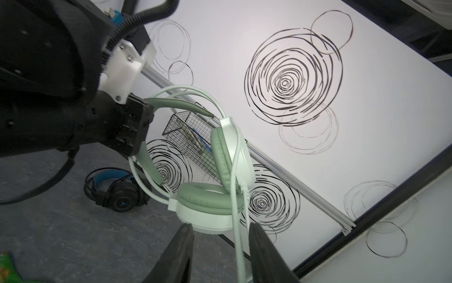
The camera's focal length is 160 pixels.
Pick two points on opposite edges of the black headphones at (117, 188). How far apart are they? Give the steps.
Real size ≈ 16.6 cm
Edges: (110, 208), (124, 169)
Size in pixels = √((124 - 110)² + (208 - 169)²) = 41 px
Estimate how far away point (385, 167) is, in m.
0.560
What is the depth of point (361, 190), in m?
0.597
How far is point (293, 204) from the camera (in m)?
0.681
